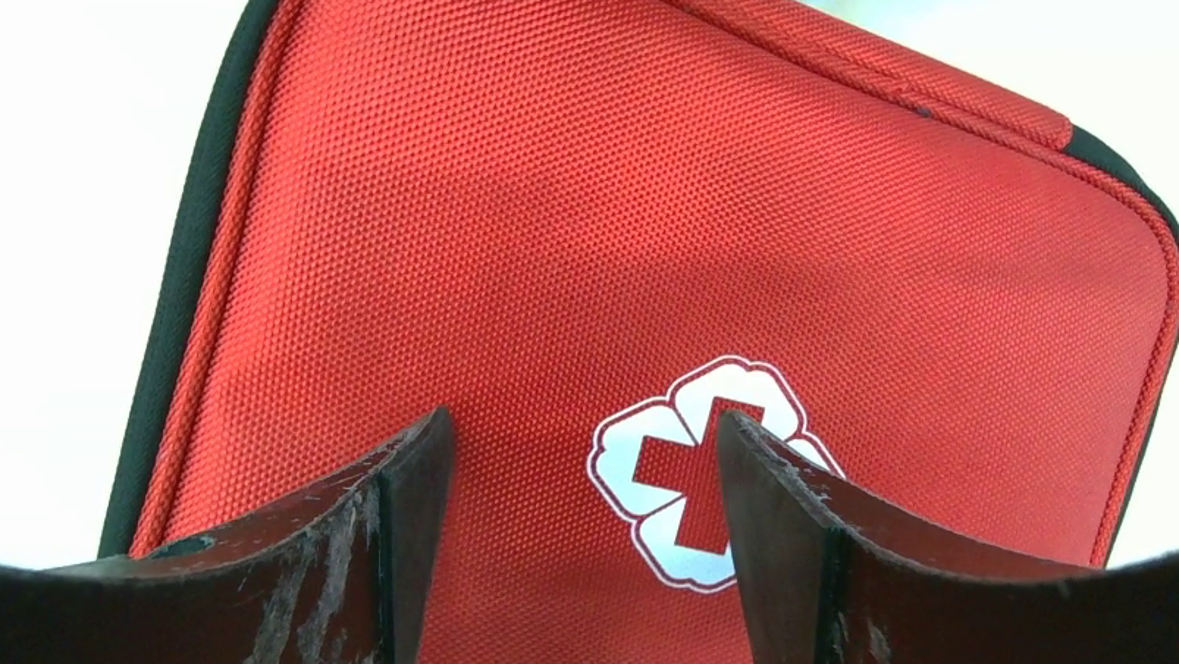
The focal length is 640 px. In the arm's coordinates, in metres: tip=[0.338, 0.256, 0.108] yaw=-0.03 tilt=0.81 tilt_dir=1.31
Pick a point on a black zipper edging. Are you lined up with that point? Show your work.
Black zipper edging: pixel (218, 131)
Where the gripper would land if it went straight down: (584, 425)
Error right in the image ≈ -0.076 m
Error up in the image ≈ 0.064 m
Image right, in the arm's axes = (cos(yaw), sin(yaw)) = (cos(-0.03), sin(-0.03)) = (1.000, -0.030)
Image up, in the arm's axes = (-sin(yaw), cos(yaw)) = (0.030, 1.000)
Move = error right × image right + error up × image up = -0.076 × (1.000, -0.030) + 0.064 × (0.030, 1.000) = (-0.074, 0.066) m
Target = tip + move = (0.338, 0.256) + (-0.074, 0.066) = (0.264, 0.322) m
Length of the move = √((-0.074)² + 0.066²) = 0.099 m
Lined up (within 0.02 m)? 0.099 ≥ 0.02, so no
